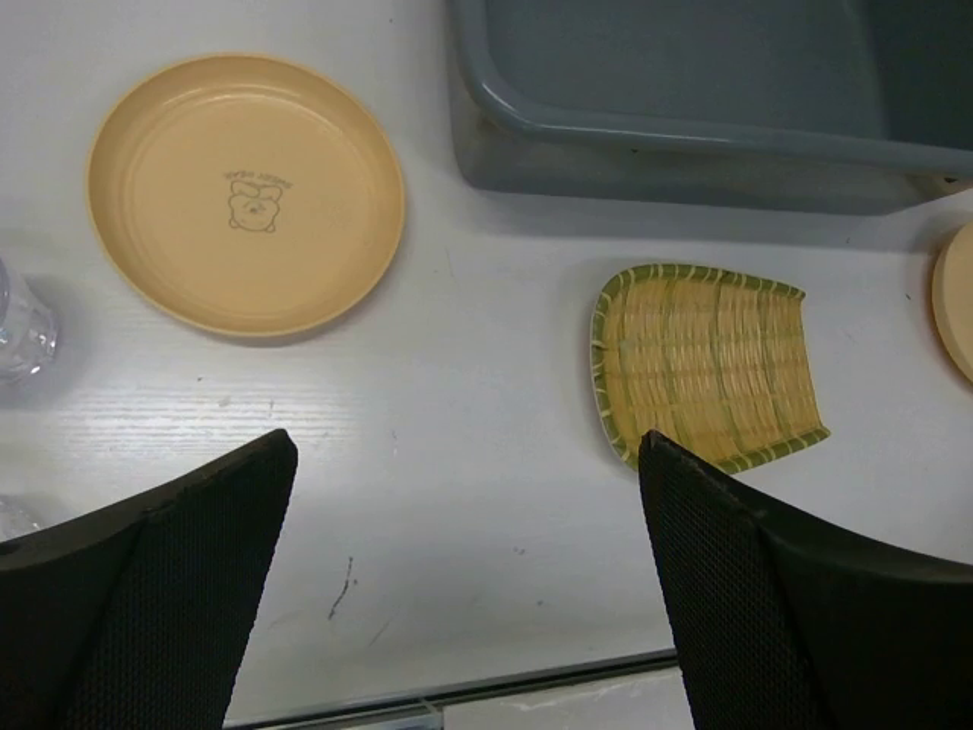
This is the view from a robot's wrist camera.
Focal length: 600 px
Prompt: What is the separation between the fingertips and the bamboo tray located at <697, 345>?
Response: Approx. 38.5 cm

